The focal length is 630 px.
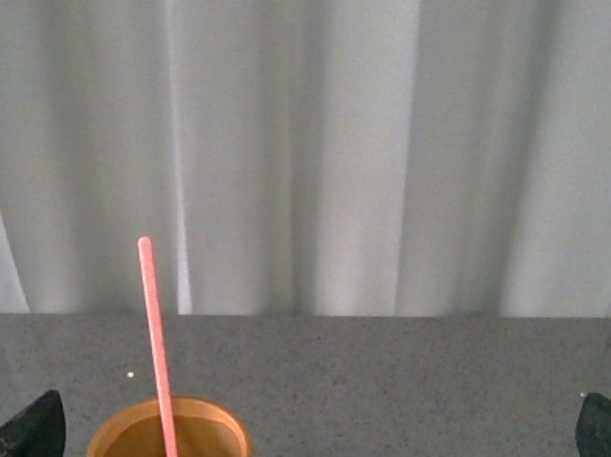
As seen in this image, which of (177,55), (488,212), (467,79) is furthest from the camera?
(488,212)

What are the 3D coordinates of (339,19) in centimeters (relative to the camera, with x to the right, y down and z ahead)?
(2.6, -17.0, 52.4)

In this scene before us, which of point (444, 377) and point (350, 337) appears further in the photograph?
point (350, 337)

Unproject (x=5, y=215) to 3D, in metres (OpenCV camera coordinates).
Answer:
(-0.284, -0.013, 0.570)

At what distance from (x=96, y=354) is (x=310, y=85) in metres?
0.317

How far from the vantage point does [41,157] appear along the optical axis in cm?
55.7

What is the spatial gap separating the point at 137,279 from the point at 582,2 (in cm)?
48.1

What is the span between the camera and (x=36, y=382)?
1.744 feet

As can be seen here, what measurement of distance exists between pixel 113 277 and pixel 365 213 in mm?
273

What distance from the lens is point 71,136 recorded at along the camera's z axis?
56.4cm

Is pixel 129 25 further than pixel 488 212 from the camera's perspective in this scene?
No

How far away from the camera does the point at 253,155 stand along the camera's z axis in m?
0.568

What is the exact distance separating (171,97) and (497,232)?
339mm

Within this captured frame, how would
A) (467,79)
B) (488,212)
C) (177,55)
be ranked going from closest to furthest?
(177,55) → (467,79) → (488,212)

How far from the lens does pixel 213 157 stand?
559 mm

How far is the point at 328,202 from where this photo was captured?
0.602 meters

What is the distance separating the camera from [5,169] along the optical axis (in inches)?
21.59

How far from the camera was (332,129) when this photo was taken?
1.863 ft

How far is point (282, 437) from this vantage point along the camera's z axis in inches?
19.06

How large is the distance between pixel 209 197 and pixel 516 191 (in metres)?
0.290

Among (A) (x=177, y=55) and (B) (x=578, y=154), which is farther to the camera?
(B) (x=578, y=154)

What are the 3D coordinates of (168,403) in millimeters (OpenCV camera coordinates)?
(-72, 92, 319)

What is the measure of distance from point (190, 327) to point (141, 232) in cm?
11.0
